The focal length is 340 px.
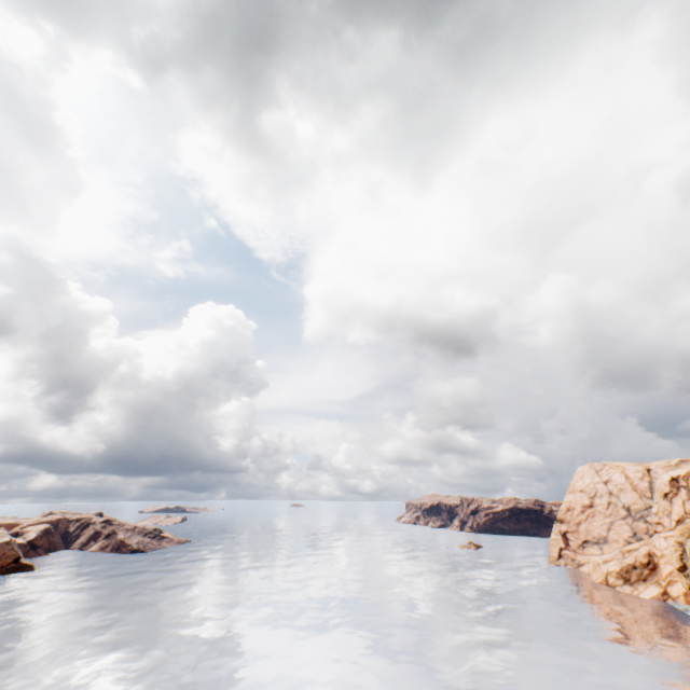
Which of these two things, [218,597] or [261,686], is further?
[218,597]

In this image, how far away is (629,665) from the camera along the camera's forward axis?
42.4 meters

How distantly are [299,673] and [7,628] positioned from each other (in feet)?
156

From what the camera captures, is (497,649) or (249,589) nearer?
(497,649)

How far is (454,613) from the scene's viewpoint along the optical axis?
194 feet

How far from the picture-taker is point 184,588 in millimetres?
72750

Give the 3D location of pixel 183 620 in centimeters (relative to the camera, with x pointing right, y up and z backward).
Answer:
(-2600, -4444, -5566)

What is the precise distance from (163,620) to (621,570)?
91.7 meters

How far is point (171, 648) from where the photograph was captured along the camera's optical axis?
1816 inches

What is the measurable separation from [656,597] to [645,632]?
897 inches

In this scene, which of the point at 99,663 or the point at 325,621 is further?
the point at 325,621

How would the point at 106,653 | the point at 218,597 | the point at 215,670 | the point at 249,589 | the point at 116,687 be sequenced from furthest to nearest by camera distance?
the point at 249,589
the point at 218,597
the point at 106,653
the point at 215,670
the point at 116,687

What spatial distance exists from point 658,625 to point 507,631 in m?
25.2

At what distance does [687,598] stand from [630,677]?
40.0m

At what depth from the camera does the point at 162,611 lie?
59.3 m

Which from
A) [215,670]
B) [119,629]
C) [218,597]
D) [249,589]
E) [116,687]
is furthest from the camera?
[249,589]

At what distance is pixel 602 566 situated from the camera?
7988 cm

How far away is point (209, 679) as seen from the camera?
38844 mm

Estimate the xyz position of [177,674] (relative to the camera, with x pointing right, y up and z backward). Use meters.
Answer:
(-19.38, -38.07, -39.88)

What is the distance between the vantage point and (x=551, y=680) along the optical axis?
39.0 metres

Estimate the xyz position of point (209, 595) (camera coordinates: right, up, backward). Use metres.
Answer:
(-26.69, -49.45, -68.06)

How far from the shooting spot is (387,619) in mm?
56562

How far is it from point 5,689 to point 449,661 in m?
49.7
